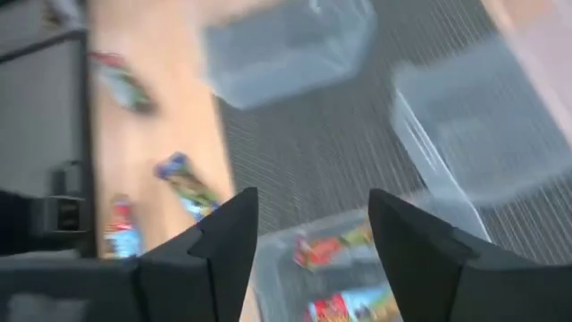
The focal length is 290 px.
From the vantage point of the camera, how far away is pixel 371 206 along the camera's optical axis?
10.4 cm

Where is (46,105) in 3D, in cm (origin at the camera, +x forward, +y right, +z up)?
(44.7, -37.2, 8.5)

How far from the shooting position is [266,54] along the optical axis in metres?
0.401

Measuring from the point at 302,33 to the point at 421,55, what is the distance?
15.8cm

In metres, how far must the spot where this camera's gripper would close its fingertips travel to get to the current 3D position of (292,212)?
0.223

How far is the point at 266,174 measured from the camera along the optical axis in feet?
1.141

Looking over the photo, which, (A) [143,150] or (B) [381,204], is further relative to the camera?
(A) [143,150]

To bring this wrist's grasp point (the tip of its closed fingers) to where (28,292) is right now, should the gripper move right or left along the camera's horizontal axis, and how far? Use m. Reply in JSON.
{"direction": "left", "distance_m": 0.041}

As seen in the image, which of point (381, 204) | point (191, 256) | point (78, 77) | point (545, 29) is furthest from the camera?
point (78, 77)

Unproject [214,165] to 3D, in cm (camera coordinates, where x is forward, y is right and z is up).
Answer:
(36.5, -8.9, -0.6)

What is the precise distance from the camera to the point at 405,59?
361 millimetres

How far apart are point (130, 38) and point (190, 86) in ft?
0.496

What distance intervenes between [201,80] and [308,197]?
22.6cm

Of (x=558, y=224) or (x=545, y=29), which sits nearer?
(x=558, y=224)

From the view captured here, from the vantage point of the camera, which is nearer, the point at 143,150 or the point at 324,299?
the point at 324,299

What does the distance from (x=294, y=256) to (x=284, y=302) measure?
48 mm

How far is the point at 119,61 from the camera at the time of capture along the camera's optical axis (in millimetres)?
448

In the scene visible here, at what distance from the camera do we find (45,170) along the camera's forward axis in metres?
0.409

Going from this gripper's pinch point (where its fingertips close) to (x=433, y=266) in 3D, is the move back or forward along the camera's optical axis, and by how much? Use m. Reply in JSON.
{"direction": "back", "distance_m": 0.042}

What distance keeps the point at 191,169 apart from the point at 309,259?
7.24 inches

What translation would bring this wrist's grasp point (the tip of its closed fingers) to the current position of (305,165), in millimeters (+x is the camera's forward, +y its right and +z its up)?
(233, 14, 12)

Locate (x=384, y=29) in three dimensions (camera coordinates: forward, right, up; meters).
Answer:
(0.379, 0.132, 0.173)

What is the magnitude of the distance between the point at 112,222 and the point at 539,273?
41.9 cm

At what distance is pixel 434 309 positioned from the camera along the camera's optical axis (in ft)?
0.223

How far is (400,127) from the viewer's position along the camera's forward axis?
13.21 inches

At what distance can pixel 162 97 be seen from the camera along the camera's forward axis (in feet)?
1.350

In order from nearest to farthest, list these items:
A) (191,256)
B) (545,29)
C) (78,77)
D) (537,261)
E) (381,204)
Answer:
(191,256)
(381,204)
(537,261)
(545,29)
(78,77)
